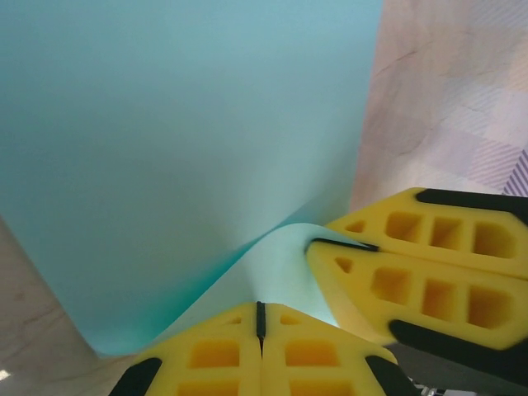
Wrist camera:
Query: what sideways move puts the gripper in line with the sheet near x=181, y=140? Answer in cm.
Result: left by 1.6
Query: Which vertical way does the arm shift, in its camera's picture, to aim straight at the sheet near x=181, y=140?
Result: up
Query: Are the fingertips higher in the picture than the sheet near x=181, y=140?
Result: no
